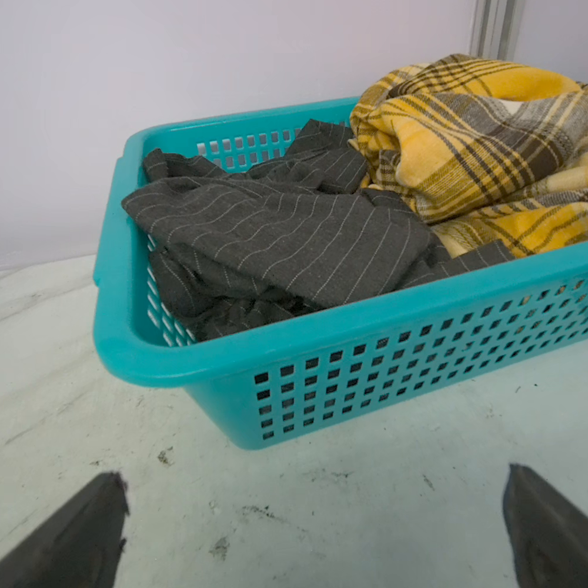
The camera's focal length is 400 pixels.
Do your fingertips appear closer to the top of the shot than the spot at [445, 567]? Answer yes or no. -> yes
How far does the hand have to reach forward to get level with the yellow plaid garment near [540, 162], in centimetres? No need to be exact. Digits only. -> 19
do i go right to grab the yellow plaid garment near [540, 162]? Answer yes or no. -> yes
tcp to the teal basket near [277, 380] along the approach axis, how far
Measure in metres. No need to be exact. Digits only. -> 0.07
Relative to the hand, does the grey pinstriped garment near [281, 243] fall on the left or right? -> left
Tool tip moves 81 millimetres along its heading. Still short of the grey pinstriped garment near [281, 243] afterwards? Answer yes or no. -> yes
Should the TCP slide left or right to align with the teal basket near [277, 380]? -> left
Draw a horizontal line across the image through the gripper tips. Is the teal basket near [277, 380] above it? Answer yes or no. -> yes
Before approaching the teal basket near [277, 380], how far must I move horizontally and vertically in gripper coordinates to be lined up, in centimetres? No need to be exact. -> left by 1, then down by 3
